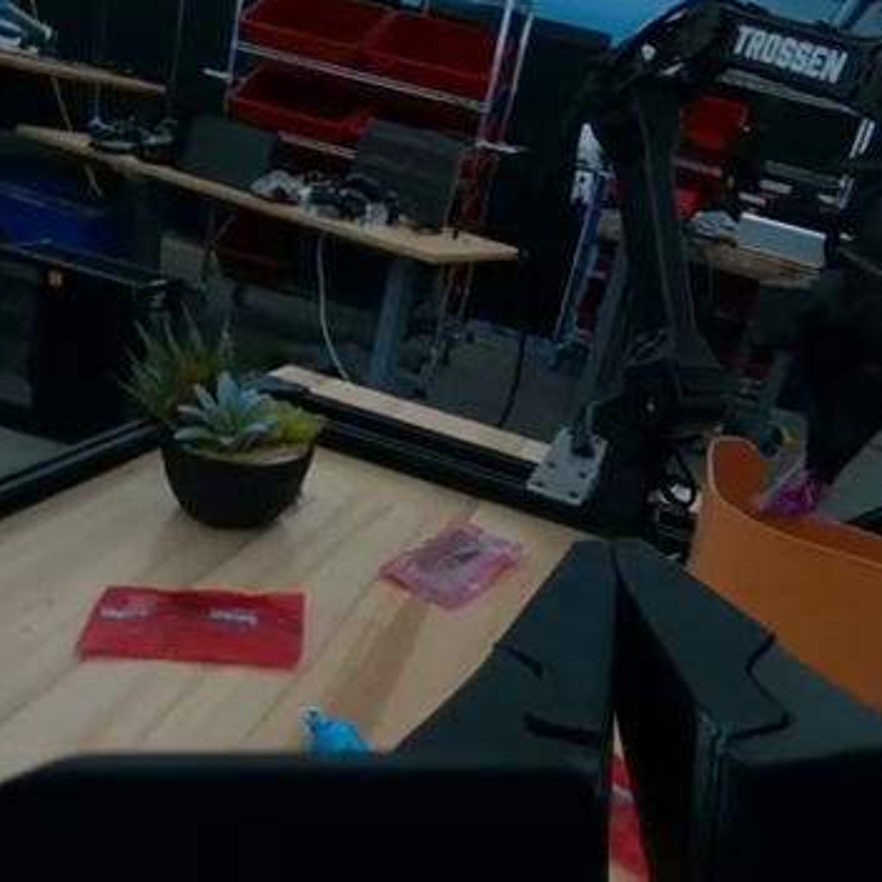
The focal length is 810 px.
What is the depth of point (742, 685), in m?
0.066
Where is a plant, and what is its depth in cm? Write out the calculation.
Pixel: (236, 419)
Opposite edges: (190, 403), (313, 437)
Size in pixels = sqrt((313 - 190)**2 + (437 - 403)**2) = 128 px
True size ~ 8.2 cm
Distance = focal length * true size / size in pixels = 810 * 8.2 / 128 = 51.9 cm
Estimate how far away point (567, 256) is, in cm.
357.9
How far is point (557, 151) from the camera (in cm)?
324.9
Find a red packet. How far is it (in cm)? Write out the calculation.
Pixel: (194, 627)
Opposite edges: (89, 622), (302, 632)
Size in pixels = sqrt((302 - 89)**2 + (632 - 622)**2) = 213 px
True size ~ 11.1 cm
Distance = focal length * true size / size in pixels = 810 * 11.1 / 213 = 42.2 cm
